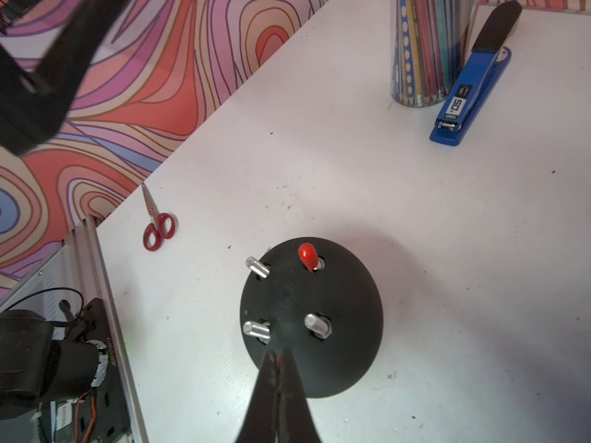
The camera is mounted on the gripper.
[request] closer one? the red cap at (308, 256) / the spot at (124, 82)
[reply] The closer one is the red cap at (308, 256).
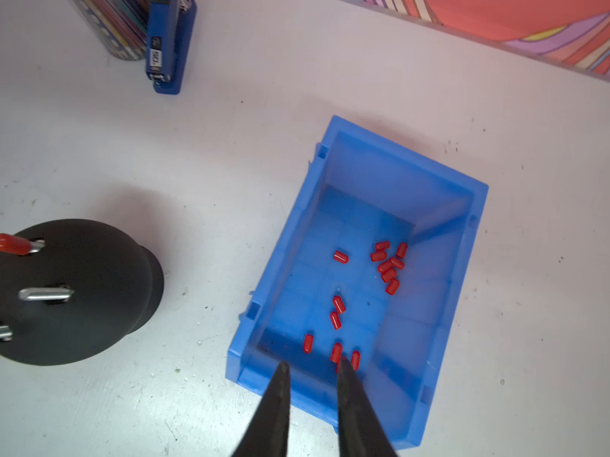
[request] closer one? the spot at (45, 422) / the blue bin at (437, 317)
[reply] The closer one is the blue bin at (437, 317).
